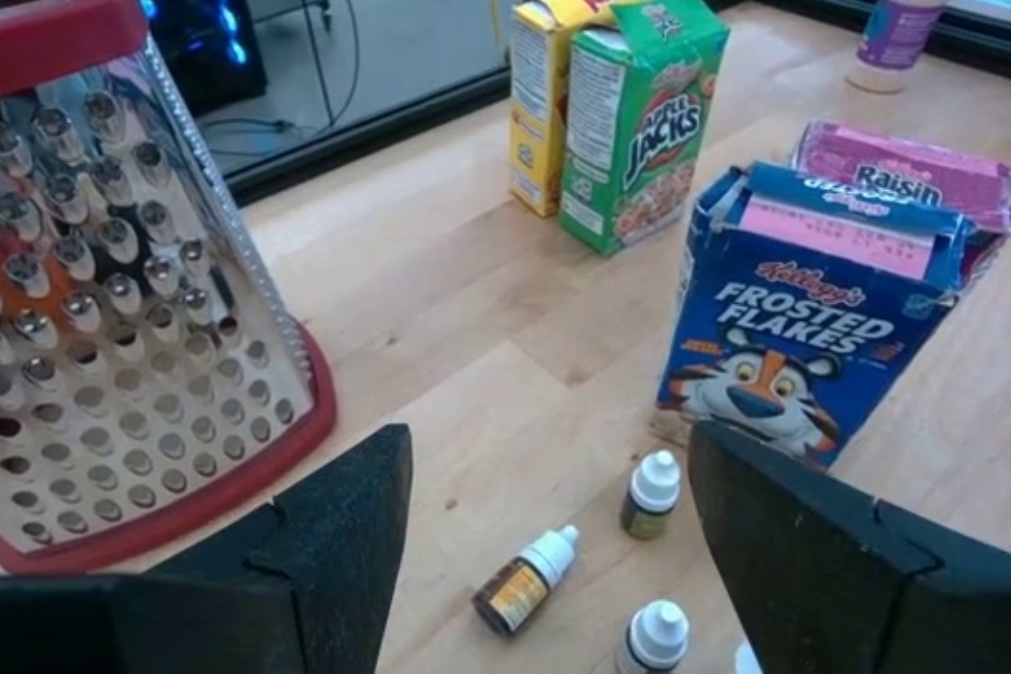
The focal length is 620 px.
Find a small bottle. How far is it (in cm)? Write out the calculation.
Pixel: (512, 596)
Edge pixels: (488, 621), (577, 532)
Span in the image = √((577 - 488)² + (621 - 532)²) = 126 px
True span ≈ 4.7 cm
Depth = focal length × true span / span in the image = 620 × 4.7 / 126 = 23.1 cm
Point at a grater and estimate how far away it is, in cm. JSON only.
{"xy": [104, 380], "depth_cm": 21.1}
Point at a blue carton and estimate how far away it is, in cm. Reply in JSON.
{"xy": [822, 259], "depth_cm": 18.7}
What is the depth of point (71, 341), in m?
0.194
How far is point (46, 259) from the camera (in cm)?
17.6
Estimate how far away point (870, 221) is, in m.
0.188
